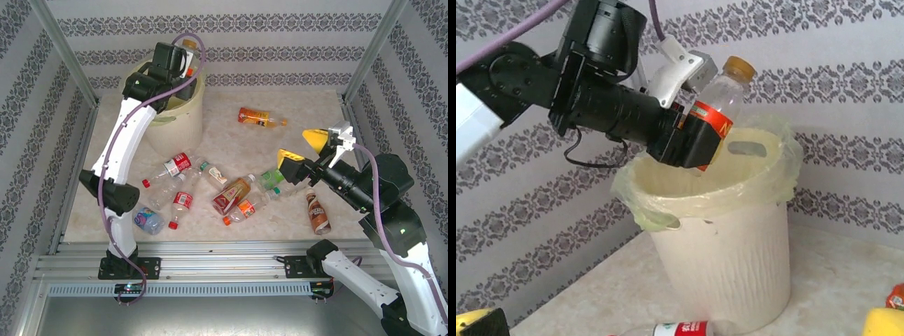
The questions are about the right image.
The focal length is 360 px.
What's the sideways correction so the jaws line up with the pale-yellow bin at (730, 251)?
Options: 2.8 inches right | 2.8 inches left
2.8 inches right
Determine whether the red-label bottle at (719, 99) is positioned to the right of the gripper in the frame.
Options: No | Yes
Yes
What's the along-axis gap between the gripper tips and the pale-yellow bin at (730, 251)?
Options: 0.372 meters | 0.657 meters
0.372 meters
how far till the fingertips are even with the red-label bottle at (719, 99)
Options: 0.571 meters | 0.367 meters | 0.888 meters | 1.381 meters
0.367 meters
